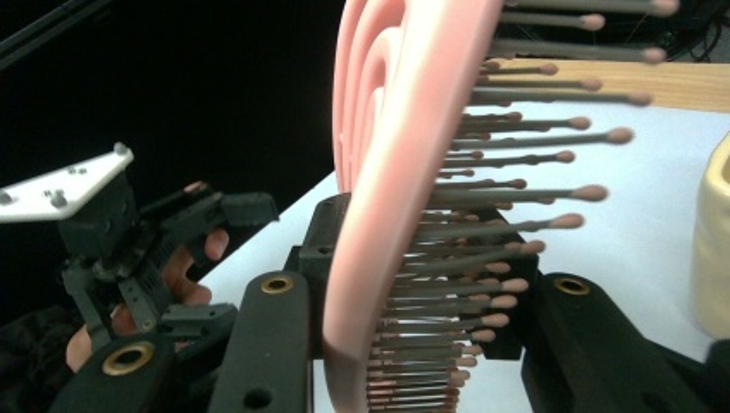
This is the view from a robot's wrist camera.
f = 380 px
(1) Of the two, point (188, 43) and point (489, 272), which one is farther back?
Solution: point (188, 43)
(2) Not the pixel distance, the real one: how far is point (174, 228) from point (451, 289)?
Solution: about 24.3 cm
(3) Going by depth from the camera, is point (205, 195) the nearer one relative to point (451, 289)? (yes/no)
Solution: no
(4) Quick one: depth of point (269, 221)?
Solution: about 29.0 cm
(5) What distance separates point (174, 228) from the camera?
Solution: about 26.3 cm
